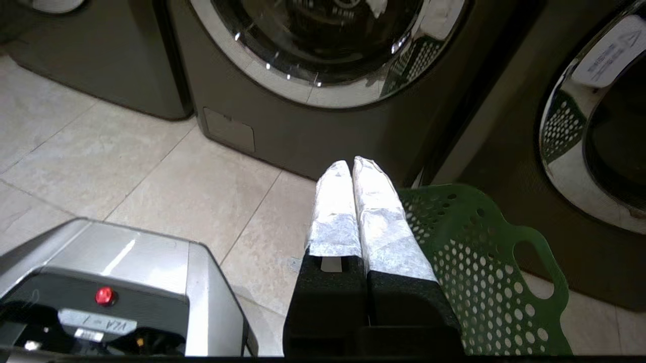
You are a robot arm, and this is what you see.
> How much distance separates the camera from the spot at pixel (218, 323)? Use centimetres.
51.1 centimetres.
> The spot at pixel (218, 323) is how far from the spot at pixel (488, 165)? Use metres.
Close to 0.613 metres.
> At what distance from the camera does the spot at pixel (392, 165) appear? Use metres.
I'd estimate 0.841 metres.
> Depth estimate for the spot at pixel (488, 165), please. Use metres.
I'd estimate 0.705 metres.
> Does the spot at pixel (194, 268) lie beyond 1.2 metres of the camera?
no
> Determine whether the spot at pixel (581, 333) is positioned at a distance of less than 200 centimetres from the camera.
yes
